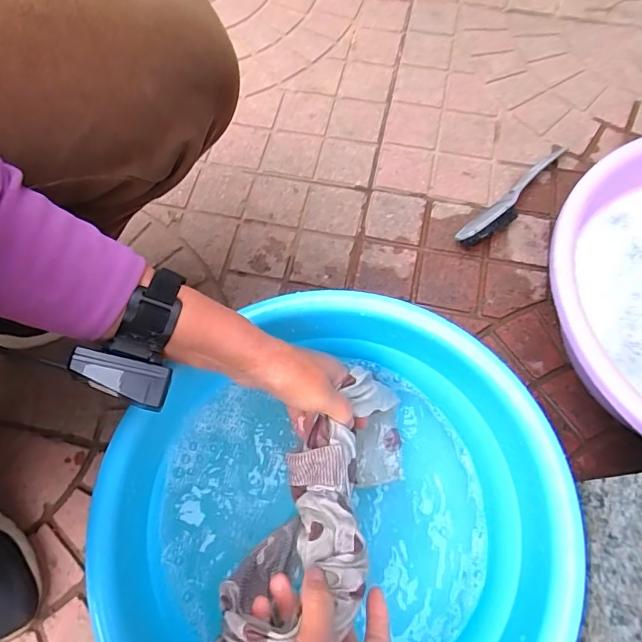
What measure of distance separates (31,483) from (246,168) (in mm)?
475

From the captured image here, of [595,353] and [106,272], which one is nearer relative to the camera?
[106,272]

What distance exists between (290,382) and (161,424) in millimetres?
157

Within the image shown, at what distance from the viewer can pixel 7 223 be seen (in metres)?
0.292

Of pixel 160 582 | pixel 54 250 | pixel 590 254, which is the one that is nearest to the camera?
pixel 54 250

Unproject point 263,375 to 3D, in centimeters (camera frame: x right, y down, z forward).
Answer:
(-4.5, 4.3, 36.4)

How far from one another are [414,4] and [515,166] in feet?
1.203

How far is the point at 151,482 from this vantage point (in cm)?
42.9

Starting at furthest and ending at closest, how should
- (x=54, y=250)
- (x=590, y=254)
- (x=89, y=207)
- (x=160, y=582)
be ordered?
(x=590, y=254) > (x=160, y=582) > (x=89, y=207) > (x=54, y=250)

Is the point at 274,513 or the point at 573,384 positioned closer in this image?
the point at 274,513

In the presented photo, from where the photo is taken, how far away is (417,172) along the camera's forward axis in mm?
648

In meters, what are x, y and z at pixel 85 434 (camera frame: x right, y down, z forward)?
(-0.265, 0.128, 0.528)

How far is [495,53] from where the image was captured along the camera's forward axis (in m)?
0.742

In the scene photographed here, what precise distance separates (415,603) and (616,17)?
3.015 ft

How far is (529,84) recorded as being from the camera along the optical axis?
71.0 centimetres

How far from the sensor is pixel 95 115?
1.033ft

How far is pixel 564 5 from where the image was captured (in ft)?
2.589

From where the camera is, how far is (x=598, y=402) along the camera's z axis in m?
0.507

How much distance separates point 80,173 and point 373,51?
589mm

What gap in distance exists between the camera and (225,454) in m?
0.443

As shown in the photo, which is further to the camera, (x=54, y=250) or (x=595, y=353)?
(x=595, y=353)

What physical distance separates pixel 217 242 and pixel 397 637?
480 mm

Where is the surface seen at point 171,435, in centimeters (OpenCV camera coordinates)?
(-14.1, 10.8, 44.1)
